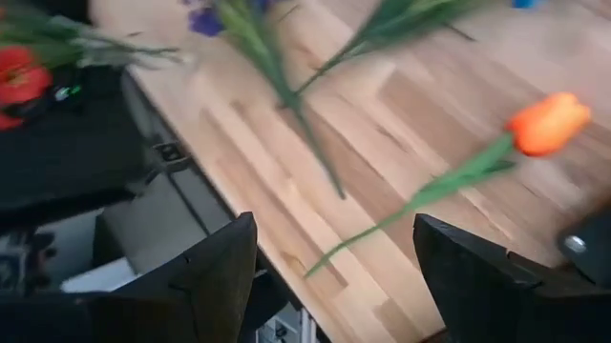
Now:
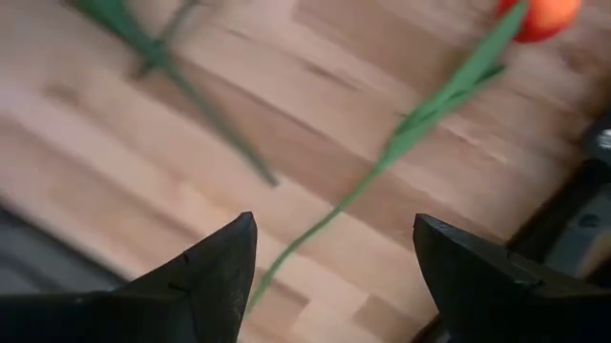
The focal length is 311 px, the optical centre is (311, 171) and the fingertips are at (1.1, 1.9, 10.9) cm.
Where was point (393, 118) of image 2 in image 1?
[427, 177]
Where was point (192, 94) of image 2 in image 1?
[306, 128]
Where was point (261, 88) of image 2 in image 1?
[348, 134]
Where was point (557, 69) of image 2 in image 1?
[559, 178]
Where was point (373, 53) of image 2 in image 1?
[424, 132]
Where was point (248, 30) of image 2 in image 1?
[348, 97]
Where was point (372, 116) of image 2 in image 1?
[414, 172]
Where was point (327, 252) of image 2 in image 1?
[366, 254]
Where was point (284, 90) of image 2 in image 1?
[362, 140]
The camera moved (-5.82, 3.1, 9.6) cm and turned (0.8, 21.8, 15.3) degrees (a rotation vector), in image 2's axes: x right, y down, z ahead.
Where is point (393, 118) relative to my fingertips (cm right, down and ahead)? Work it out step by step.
In image 1: (427, 177)
Lens distortion: small
With the camera's turn undone = (427, 177) rotated by (-0.8, -21.8, -15.3) degrees = (303, 167)
Shift in x = 303 - 393 = -90 px
Pixels from centre = 303 - 311 = -8 px
Depth = (focal length · move right - pixels from centre · move ahead) / shift = (311 · (-5.82) - (-8) · 9.6) / (-90) = (-1810.02 - (-76.8)) / (-90) = -1733.22 / (-90) = 19.3 cm
Right of the camera = (x - centre x) · depth / focal length = (393 - 311) · 19.3 / 311 = 5.1 cm
Down from the camera = (y - centre y) · depth / focal length = (118 - 171) · 19.3 / 311 = -3.3 cm
From the fingertips = (right, down, depth) - fingertips = (5.1, -3.3, 19.3) - (1.1, 1.9, 10.9) = (4.0, -5.2, 8.4) cm
Is that point where the fingertips would close? no
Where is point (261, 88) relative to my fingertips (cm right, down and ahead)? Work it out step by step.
In image 1: (348, 134)
Lens distortion: small
With the camera's turn undone = (348, 134) rotated by (-0.8, -21.8, -15.3) degrees = (218, 145)
Shift in y = 145 - 88 = 57 px
Pixels from centre = 145 - 171 = -26 px
Depth = (focal length · move down - pixels from centre · move ahead) / shift = (311 · 3.1 - (-26) · 9.6) / 57 = (964.1 - (-249.6)) / 57 = 1213.7 / 57 = 21.3 cm
Right of the camera = (x - centre x) · depth / focal length = (261 - 311) · 21.3 / 311 = -3.4 cm
Down from the camera = (y - centre y) · depth / focal length = (88 - 171) · 21.3 / 311 = -5.7 cm
From the fingertips = (right, down, depth) - fingertips = (-3.4, -5.7, 21.3) - (1.1, 1.9, 10.9) = (-4.5, -7.6, 10.4) cm
Is that point where the fingertips would close? no
